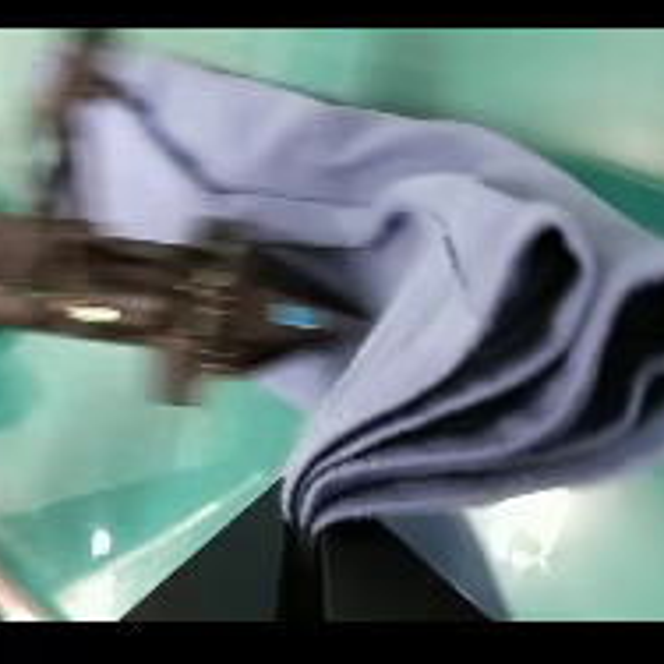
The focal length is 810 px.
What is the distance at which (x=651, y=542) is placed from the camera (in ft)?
1.24

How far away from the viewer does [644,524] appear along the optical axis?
37.9cm

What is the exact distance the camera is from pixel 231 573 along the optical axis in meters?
0.12

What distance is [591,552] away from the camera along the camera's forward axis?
394 millimetres

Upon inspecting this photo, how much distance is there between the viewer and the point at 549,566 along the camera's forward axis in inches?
15.98

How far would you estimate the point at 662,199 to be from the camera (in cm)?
36.1

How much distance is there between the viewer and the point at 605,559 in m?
0.39

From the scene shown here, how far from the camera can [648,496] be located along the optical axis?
37.8cm

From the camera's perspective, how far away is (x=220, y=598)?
11.0cm
